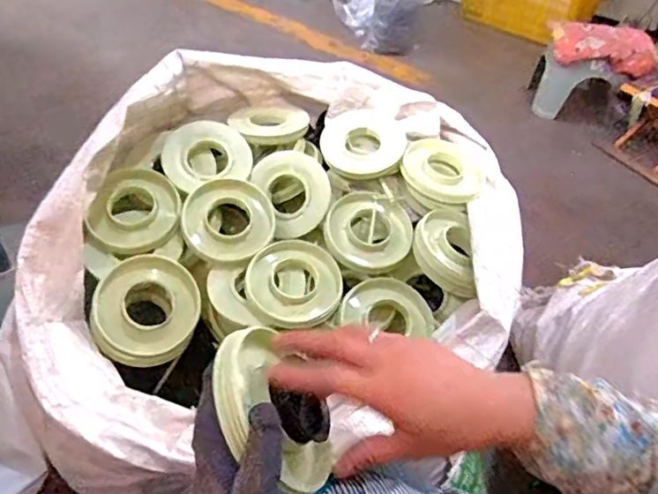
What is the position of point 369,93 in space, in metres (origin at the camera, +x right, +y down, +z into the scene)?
(0.066, -0.254, 0.888)

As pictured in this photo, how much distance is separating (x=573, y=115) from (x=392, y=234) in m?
1.735

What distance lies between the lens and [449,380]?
0.363 metres

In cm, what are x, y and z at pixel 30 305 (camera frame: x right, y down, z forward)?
(-32.7, 6.4, 58.9)

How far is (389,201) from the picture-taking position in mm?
812

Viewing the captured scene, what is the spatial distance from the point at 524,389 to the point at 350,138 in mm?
591

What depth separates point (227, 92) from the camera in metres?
0.889

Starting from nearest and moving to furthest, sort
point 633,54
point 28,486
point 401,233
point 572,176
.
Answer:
1. point 28,486
2. point 401,233
3. point 633,54
4. point 572,176

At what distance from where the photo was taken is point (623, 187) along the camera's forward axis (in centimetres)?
202.8

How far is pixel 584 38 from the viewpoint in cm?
206.1

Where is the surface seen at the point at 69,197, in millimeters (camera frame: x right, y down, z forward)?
(-310, -59, 642)

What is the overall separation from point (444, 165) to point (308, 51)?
5.222ft

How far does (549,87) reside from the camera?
2203 mm

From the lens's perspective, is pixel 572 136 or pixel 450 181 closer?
pixel 450 181

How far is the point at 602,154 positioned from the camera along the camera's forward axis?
2.035 metres

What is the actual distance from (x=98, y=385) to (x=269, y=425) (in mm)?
378

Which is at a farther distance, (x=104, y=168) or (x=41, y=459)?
(x=104, y=168)

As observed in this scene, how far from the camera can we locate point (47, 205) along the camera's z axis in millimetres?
624

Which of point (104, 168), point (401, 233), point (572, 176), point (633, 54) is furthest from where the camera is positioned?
point (572, 176)

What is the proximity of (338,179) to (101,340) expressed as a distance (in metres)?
0.411

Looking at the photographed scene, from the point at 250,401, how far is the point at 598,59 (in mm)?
2134

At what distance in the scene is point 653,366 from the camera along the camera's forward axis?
68.9cm

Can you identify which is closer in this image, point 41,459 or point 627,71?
point 41,459
